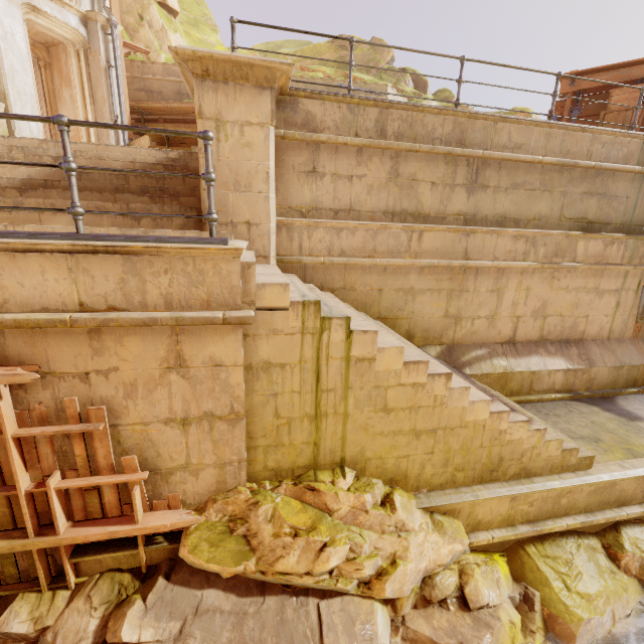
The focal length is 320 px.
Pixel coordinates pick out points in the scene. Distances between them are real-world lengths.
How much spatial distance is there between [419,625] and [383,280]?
520cm

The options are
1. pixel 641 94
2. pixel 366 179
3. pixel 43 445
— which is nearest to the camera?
pixel 43 445

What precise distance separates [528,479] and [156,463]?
17.3 feet

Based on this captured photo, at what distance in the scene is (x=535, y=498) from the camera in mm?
4875

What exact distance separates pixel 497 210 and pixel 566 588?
6510 mm

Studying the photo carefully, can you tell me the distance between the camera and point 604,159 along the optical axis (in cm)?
698

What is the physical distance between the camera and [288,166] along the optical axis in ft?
18.9

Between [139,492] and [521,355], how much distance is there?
7745 millimetres

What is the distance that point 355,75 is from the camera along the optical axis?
2038 centimetres

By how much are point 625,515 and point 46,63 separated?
1982cm

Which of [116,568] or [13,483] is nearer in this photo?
[13,483]

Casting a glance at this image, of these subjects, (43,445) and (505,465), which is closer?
(43,445)

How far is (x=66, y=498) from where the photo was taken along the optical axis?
11.6ft

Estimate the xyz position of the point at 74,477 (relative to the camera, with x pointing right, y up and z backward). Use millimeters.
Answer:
(-2654, -1670, -3459)

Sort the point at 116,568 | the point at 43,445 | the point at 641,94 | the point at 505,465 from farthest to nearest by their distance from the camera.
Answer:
1. the point at 641,94
2. the point at 505,465
3. the point at 116,568
4. the point at 43,445

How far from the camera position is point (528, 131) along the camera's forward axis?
648cm

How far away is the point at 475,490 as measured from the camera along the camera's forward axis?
4.68 m

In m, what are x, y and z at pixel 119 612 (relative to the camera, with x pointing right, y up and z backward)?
(-2.11, -3.02, -3.35)

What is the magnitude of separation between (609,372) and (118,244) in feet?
33.7

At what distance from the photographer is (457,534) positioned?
14.6ft

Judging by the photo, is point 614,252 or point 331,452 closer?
point 331,452

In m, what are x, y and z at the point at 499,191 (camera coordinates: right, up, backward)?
(3.69, 2.71, -6.69)

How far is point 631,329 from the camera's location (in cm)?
815
